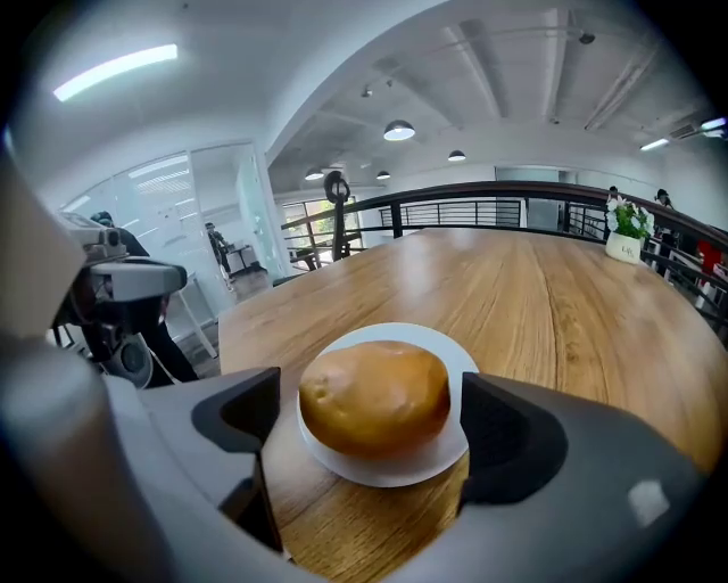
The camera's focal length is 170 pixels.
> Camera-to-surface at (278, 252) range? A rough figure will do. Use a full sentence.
Looking through the camera, the surface at (278, 252) is about 254 centimetres away.
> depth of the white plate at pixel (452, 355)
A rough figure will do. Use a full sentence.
From where the picture was taken, the white plate at pixel (452, 355) is about 14 centimetres away.
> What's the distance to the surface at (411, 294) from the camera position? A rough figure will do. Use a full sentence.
From the lens, the surface at (411, 294) is about 28 centimetres away.
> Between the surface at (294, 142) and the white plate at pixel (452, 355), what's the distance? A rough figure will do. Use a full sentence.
A string stretched from the surface at (294, 142) to the white plate at pixel (452, 355) would measure 596 centimetres.
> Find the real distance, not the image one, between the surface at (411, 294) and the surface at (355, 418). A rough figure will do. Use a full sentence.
The Euclidean distance from the surface at (411, 294) to the surface at (355, 418) measures 23 centimetres.
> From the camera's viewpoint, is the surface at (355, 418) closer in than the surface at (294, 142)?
Yes.
